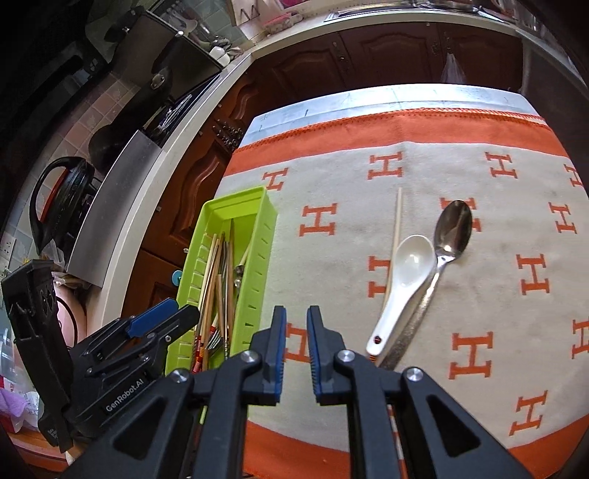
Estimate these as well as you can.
Estimate the camera's range to pixel (419, 232).
Depth: 21.3 cm.
does pixel (335, 361) sit closer to the lens than pixel (335, 196) does
yes
Say whether pixel (222, 271) sits closer to the lens than pixel (463, 338) does.
no
